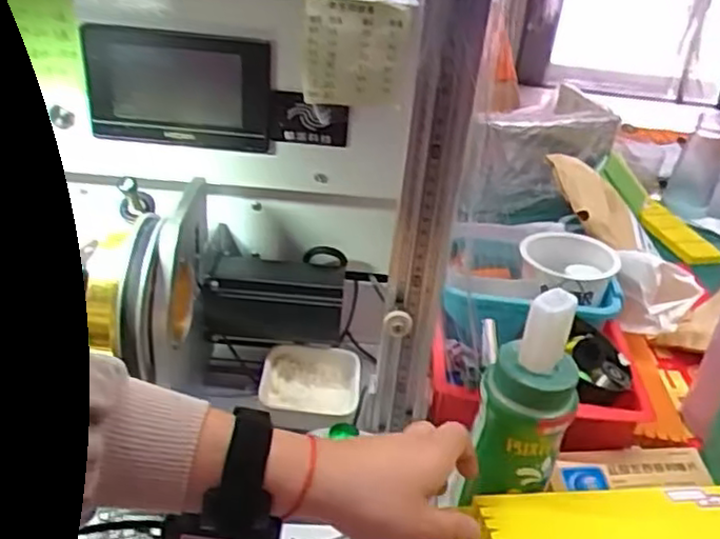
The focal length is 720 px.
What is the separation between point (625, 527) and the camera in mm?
475

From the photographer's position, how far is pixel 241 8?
0.518 m

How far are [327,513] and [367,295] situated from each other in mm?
315

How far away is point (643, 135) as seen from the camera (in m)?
1.393

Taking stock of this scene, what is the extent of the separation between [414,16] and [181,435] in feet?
1.111

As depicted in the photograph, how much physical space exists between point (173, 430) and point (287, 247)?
298 mm

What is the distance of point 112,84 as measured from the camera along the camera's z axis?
1.766 feet

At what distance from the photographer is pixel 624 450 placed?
1.914 ft

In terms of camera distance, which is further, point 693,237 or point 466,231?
point 693,237

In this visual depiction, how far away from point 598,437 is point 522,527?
146 millimetres

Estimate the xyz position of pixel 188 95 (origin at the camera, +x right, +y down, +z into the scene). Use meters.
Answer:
(-0.130, -0.132, 0.543)

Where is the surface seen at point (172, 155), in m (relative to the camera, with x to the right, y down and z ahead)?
(-0.152, -0.093, 0.580)

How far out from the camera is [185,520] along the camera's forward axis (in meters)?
0.411

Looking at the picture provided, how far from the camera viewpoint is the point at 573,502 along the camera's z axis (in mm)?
497

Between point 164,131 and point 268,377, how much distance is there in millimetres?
222

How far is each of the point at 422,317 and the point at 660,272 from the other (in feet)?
0.970

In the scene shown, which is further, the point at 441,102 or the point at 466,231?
the point at 466,231

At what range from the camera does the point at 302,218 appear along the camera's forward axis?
2.090 ft

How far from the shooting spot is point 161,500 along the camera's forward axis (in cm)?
37.0

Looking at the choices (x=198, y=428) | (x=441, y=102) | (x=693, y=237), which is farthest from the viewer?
(x=693, y=237)

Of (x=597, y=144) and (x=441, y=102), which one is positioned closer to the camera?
(x=441, y=102)

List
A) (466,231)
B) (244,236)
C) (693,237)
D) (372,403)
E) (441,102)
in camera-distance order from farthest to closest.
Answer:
(693,237) > (466,231) > (244,236) > (372,403) > (441,102)

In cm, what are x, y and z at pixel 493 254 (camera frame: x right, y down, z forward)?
(14.3, -1.6, 77.1)
